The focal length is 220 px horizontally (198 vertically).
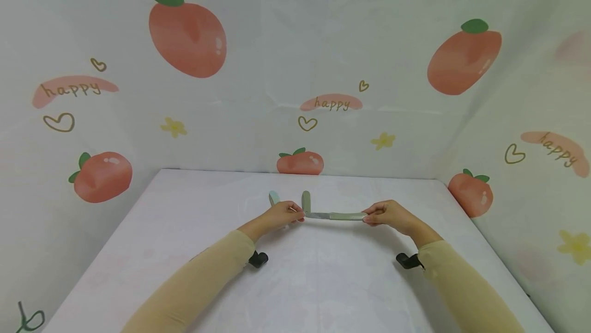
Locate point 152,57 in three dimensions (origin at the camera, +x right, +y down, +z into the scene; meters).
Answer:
(-0.323, -0.267, 0.477)

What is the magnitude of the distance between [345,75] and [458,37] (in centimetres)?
24.4

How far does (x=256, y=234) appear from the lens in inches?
18.30

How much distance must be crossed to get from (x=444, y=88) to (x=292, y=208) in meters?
0.520

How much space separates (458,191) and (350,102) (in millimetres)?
499

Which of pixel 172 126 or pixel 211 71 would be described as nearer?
pixel 211 71

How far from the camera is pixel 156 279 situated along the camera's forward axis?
0.464 metres

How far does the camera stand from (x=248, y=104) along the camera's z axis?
56.0cm

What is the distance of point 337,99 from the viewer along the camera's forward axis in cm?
55.4

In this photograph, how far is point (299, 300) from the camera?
46.2cm

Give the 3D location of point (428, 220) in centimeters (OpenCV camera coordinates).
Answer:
(38.6, 17.7, 63.7)

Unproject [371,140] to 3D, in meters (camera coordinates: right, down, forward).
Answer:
(0.218, -0.086, 0.646)

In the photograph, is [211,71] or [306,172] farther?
[306,172]

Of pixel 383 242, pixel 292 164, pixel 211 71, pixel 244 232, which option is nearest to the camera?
pixel 244 232

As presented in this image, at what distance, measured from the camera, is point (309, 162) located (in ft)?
2.339

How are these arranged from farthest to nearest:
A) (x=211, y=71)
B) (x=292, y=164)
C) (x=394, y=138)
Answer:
1. (x=292, y=164)
2. (x=394, y=138)
3. (x=211, y=71)

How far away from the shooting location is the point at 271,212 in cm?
51.8

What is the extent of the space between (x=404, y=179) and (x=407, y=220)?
0.310 m

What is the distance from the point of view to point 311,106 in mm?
558

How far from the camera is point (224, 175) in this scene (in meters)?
0.725

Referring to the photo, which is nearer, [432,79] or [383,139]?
[432,79]

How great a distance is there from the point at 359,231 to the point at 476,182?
1.313 ft

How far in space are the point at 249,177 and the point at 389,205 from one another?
44.2 centimetres
